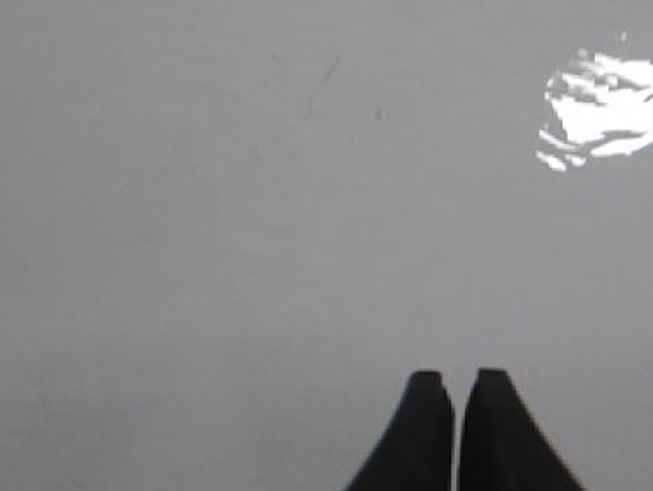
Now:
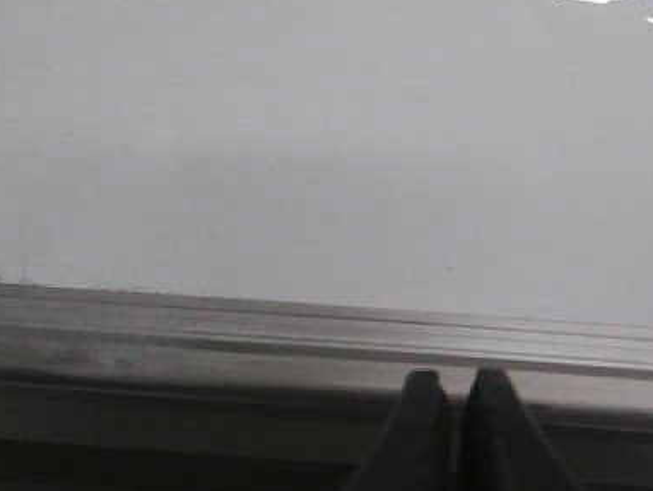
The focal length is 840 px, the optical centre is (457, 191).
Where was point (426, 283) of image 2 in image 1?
out of view
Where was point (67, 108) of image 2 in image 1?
[119, 378]
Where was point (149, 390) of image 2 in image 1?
out of view
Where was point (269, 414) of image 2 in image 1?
out of view
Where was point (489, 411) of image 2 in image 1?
on the gripper
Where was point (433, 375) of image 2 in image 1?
on the gripper
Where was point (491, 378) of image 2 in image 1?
on the gripper
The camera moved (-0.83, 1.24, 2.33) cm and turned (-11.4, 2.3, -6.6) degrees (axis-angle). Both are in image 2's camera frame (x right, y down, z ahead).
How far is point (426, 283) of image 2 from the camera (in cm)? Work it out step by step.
Match in image 1: out of view, so can't triangulate
Depth by eye ≈ 18.6 cm
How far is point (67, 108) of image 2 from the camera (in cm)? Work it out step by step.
Match in image 1: (119, 378)
Lens distortion: small
With the camera's turn undone = (119, 378) rotated by (11.4, -2.3, 6.6) degrees = (76, 168)
Disparity in y = 168 - 108 = 60 px
Pixels from centre = 168 - 191 = -23 px
Depth = (focal length × move down - pixels from centre × move ahead) / disparity = (840 × 1.24 - (-23) × 2.33) / 60 = (1041.6 - (-53.59)) / 60 = 1095.19 / 60 = 18.3 cm
